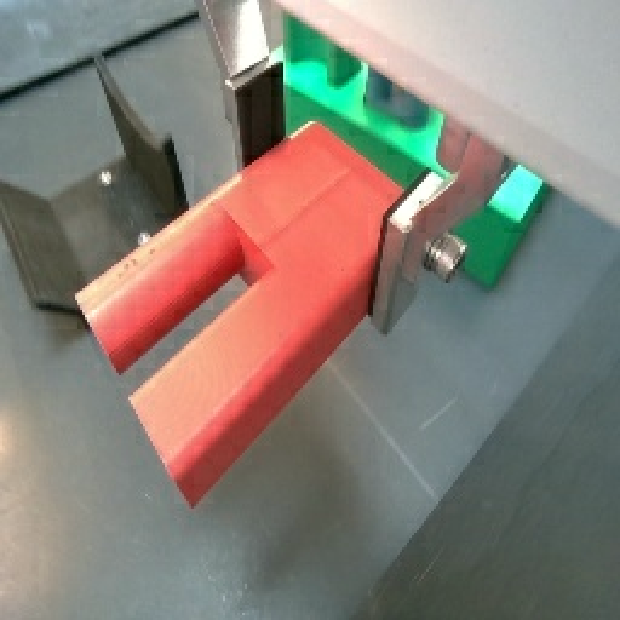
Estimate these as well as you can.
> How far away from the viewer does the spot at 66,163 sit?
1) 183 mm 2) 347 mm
2
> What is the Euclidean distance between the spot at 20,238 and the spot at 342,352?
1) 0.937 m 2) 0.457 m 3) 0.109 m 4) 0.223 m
4
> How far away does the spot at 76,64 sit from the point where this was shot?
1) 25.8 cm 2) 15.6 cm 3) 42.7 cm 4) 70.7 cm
3
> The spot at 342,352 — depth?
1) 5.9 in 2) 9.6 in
2
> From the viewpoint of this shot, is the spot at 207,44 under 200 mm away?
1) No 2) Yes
1
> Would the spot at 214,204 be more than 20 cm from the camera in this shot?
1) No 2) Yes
1
